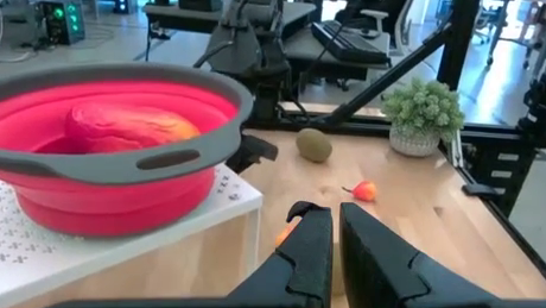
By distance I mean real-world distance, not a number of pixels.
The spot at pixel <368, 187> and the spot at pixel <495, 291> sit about 8.5 inches from each other.
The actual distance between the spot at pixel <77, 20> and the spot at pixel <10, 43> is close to 29.1 inches.
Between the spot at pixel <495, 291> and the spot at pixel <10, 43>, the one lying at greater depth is the spot at pixel <10, 43>.
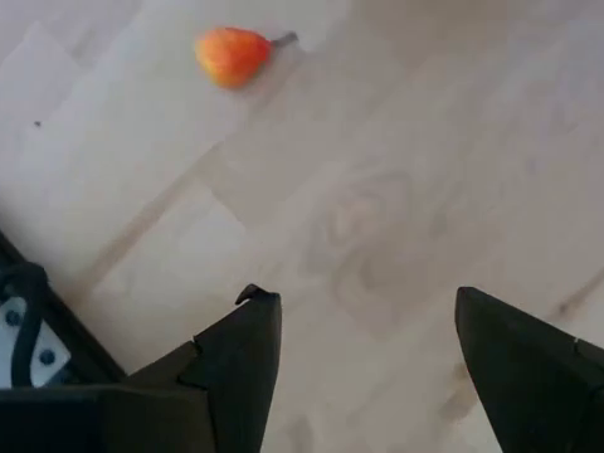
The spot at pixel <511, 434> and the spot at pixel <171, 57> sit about 9.6 inches from each other.
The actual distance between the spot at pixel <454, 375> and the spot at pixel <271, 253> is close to 4.7 inches.
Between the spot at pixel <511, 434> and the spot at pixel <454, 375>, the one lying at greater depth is the spot at pixel <454, 375>.
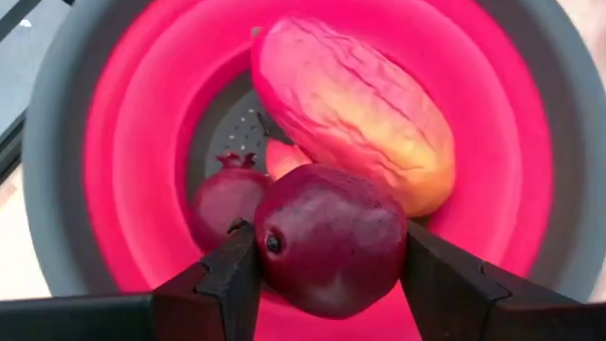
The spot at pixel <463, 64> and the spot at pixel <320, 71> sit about 2.5 inches from each other.
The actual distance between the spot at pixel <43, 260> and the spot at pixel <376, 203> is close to 4.0 inches.
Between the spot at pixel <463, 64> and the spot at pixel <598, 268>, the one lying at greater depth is the spot at pixel <463, 64>.
